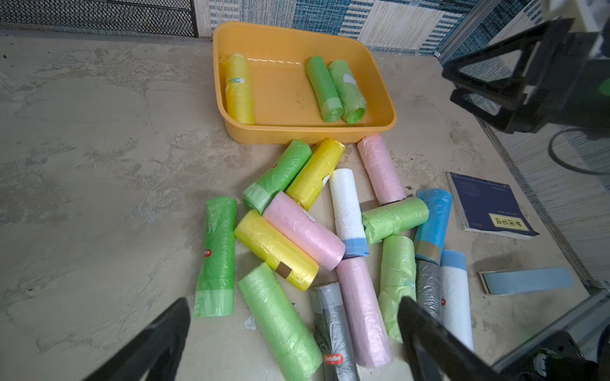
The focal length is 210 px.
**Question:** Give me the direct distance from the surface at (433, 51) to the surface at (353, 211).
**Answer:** 70.2 cm

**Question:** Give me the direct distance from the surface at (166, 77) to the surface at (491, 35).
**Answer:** 86.5 cm

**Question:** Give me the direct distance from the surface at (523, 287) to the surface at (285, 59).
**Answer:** 61.4 cm

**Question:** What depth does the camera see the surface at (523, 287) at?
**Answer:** 36.9 cm

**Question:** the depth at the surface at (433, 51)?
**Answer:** 72.3 cm

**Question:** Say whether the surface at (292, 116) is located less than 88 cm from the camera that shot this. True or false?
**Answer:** true

